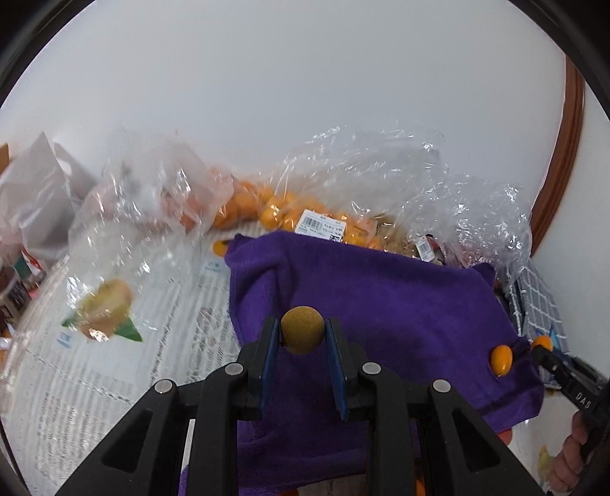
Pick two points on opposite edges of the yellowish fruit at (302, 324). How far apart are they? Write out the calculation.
True span ≈ 2.5 cm
Opposite edges: (300, 306), (306, 354)
Apparent span = √((306 − 300)² + (354 − 306)²) = 48 px
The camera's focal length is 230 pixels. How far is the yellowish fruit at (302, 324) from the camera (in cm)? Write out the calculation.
Distance = focal length × true span / apparent span = 230 × 2.5 / 48 = 12.0 cm
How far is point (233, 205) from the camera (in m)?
0.28
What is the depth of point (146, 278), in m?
0.19
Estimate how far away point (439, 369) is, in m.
0.19
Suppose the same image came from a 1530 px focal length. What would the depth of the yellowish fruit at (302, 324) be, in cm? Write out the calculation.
Distance = focal length × true span / apparent span = 1530 × 2.5 / 48 = 79.7 cm
